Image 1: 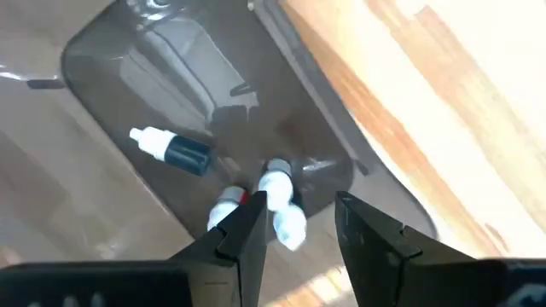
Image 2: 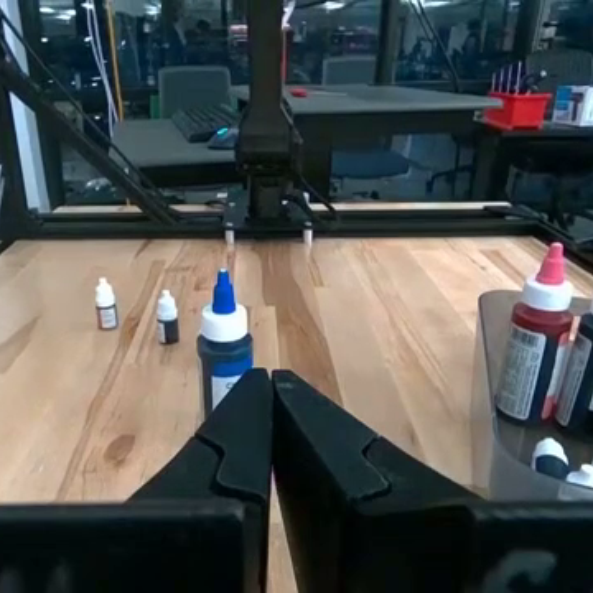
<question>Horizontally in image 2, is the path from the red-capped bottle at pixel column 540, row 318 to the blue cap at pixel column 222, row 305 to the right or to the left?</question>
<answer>left</answer>
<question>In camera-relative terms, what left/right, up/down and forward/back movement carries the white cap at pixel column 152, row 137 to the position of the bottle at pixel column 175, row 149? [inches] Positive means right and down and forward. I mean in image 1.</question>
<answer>(+0.5, +0.3, +0.0)</answer>
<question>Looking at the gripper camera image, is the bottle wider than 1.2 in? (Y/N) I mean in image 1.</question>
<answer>N</answer>
